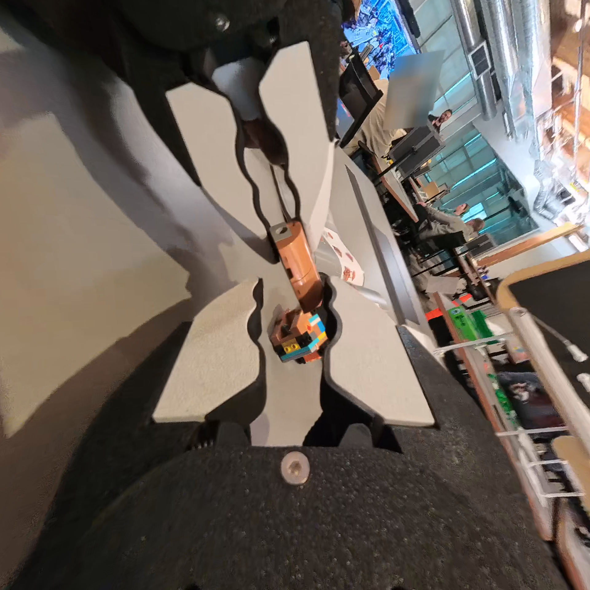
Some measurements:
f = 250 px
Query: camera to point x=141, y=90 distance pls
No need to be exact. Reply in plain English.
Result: Along the camera's viewing axis, point x=141, y=90 is 11cm out.
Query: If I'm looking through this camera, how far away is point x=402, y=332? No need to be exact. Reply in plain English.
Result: From where the picture was taken, point x=402, y=332 is about 9cm away.
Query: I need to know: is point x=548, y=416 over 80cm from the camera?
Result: yes
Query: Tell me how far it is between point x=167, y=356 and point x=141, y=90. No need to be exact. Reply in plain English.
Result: The 3D distance between point x=167, y=356 and point x=141, y=90 comes to 12cm.
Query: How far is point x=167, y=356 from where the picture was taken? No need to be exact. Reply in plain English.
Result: Point x=167, y=356 is at a depth of 8cm.
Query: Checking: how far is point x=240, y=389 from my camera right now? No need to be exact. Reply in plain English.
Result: From the lens, point x=240, y=389 is about 7cm away.
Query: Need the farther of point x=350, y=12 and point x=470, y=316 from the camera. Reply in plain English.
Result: Comparing how far point x=350, y=12 and point x=470, y=316 are from the camera, the farther is point x=350, y=12.
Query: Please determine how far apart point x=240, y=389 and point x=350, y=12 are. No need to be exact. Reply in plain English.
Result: As the crow flies, point x=240, y=389 to point x=350, y=12 is 485cm.
